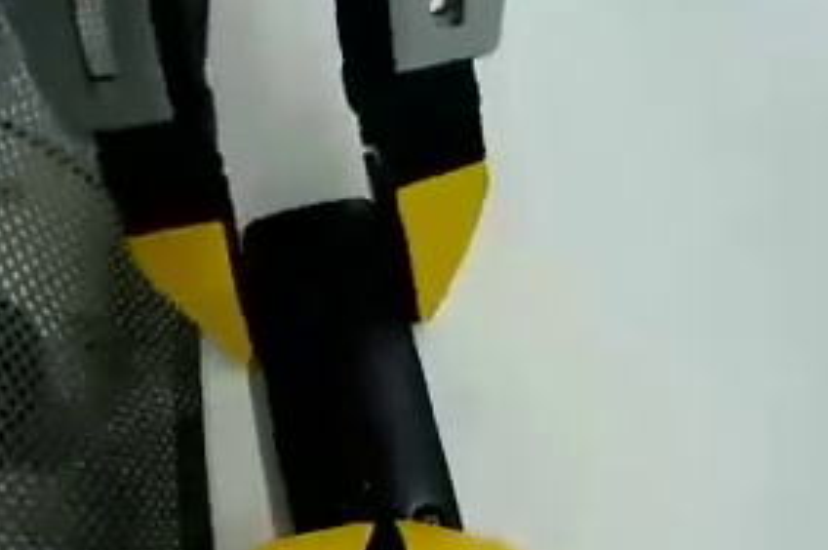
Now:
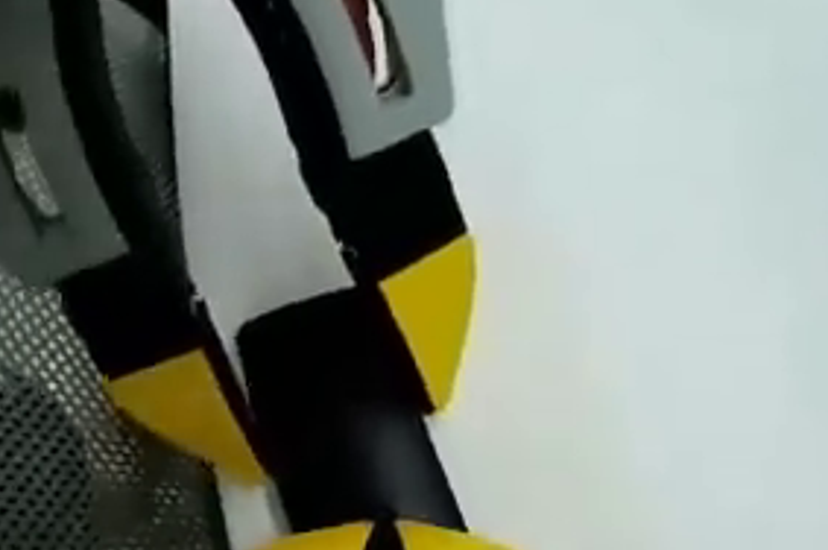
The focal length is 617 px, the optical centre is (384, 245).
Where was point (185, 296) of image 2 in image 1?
[215, 166]
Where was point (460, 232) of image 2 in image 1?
[479, 159]
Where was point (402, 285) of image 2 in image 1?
[415, 195]
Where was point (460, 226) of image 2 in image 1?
[480, 155]
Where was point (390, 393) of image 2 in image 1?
[383, 305]
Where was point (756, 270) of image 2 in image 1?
[736, 261]
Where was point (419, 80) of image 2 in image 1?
[472, 13]
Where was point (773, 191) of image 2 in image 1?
[761, 196]
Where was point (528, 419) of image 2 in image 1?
[509, 356]
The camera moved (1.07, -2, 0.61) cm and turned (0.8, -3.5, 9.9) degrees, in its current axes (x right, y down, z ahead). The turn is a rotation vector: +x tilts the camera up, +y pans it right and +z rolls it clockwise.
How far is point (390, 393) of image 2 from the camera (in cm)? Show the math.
Same point in image 1: (383, 305)
Lens distortion: small
Corrected for the turn = (383, 305) rotated by (-0.8, 3.5, -9.9) degrees = (432, 310)
Shift in y = 310 - 393 = -83 px
Pixels from centre = 310 - 245 = 65 px
Depth = (focal length * move down - pixels from centre * move ahead) / shift = (617 * (-2) - 65 * 0.61) / (-83) = (-1234 - 39.65) / (-83) = -1273.65 / (-83) = 15.3 cm
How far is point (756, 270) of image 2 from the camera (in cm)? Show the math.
Same point in image 1: (736, 261)
Lens distortion: too large to triangulate
Depth by eye ~ 15.8 cm
